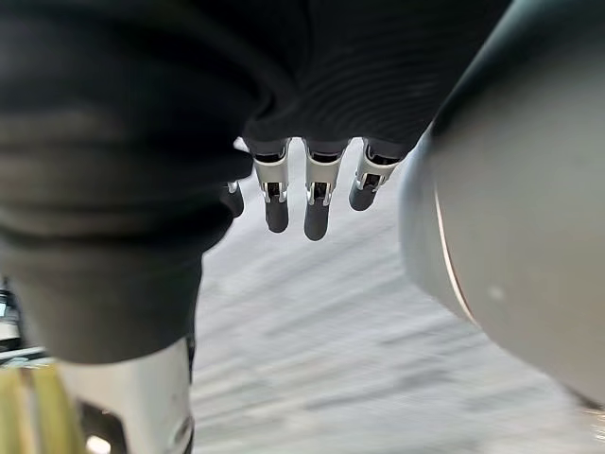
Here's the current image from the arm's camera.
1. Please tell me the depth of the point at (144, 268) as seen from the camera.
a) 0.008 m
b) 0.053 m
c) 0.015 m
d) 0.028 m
b
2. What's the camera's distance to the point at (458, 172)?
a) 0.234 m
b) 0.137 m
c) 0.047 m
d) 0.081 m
d
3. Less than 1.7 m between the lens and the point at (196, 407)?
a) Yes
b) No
a
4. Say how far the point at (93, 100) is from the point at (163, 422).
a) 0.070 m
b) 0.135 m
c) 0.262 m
a
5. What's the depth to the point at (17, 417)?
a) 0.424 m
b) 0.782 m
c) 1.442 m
b
